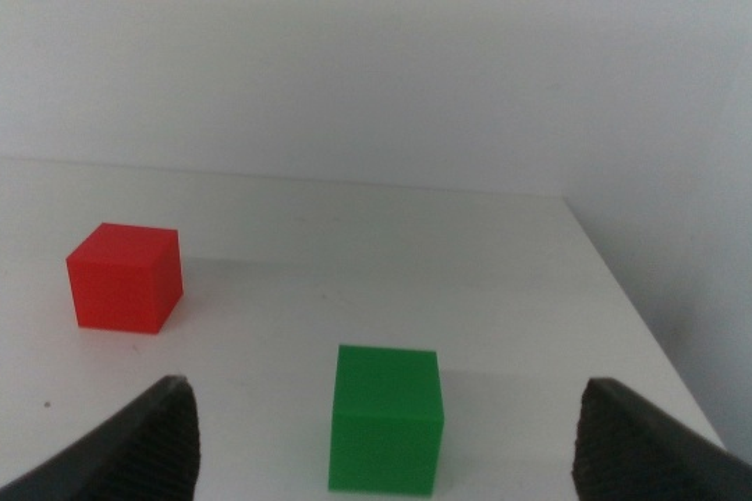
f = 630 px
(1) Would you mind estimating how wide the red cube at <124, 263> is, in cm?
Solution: About 7.1 centimeters, judging by the image.
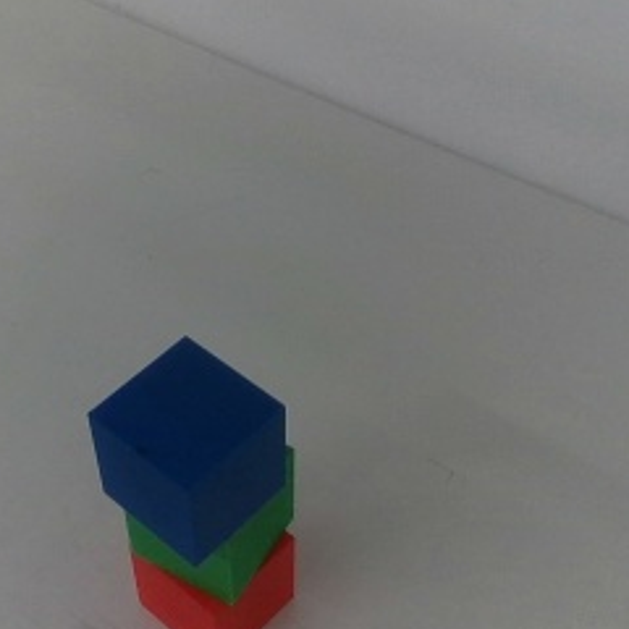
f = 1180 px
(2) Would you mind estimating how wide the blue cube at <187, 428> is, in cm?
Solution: About 6.7 centimeters, judging by the image.
